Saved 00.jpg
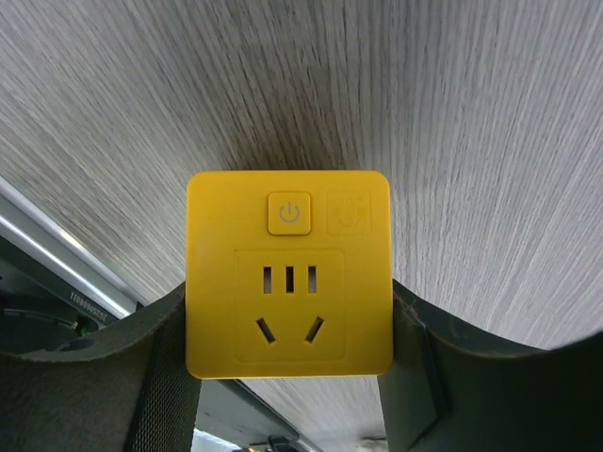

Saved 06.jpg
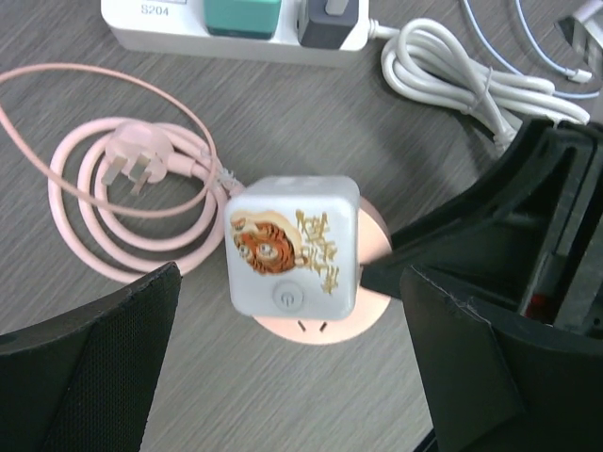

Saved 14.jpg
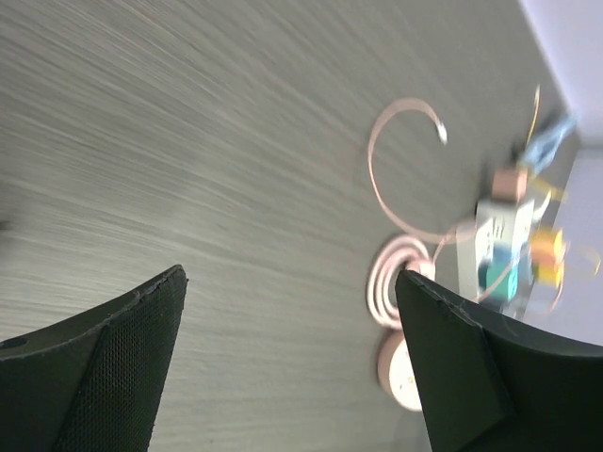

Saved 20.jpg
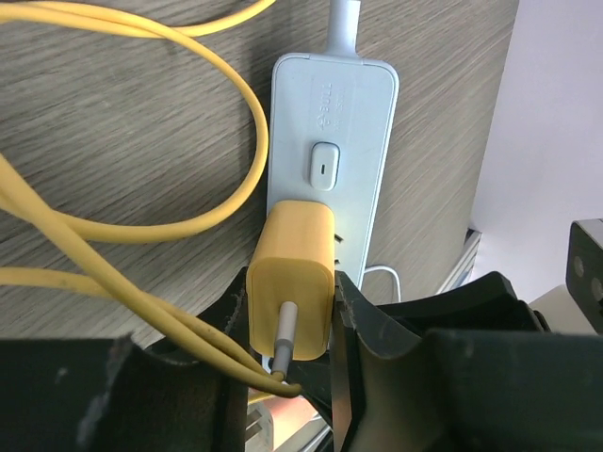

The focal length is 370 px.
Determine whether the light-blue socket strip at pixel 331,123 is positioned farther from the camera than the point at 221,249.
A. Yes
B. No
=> B.
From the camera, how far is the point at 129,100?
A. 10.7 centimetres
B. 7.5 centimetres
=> A.
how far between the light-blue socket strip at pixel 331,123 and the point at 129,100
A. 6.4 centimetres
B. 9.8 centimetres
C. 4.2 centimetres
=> A.
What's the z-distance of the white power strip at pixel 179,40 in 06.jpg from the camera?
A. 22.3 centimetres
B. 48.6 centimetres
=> A.
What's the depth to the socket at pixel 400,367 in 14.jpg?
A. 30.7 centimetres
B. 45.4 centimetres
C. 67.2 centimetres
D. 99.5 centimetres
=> B.
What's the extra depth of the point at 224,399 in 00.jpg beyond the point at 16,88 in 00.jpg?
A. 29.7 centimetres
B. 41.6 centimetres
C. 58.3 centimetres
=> A.
